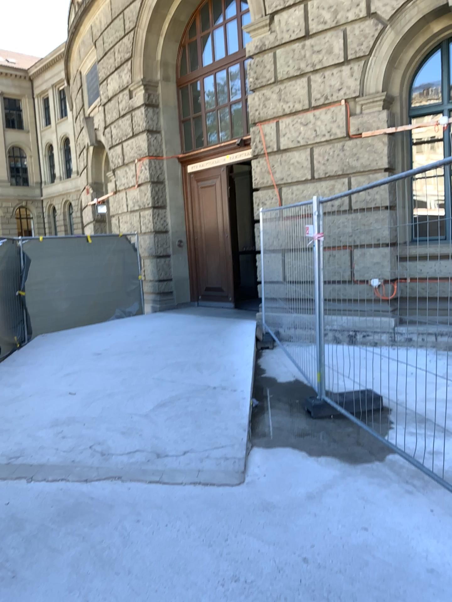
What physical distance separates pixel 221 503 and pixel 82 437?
1.57m

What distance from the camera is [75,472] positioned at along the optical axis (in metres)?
3.54

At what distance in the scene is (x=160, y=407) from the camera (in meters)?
4.74

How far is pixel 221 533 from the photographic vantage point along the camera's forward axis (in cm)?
271

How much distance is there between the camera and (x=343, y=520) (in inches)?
110

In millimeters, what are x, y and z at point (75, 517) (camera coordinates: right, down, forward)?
(-883, 1273, 2941)

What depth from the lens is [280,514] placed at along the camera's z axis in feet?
9.47

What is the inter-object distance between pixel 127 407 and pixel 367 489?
8.02ft

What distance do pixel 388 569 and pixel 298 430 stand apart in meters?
1.89

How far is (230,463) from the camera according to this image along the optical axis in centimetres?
357

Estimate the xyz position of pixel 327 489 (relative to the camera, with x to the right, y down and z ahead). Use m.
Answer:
(0.63, 1.20, 3.18)

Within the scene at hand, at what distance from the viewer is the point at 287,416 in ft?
14.9

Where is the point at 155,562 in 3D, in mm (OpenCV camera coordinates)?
(-350, 1288, 2471)

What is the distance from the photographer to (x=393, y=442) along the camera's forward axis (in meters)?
3.93

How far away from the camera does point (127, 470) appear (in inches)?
140
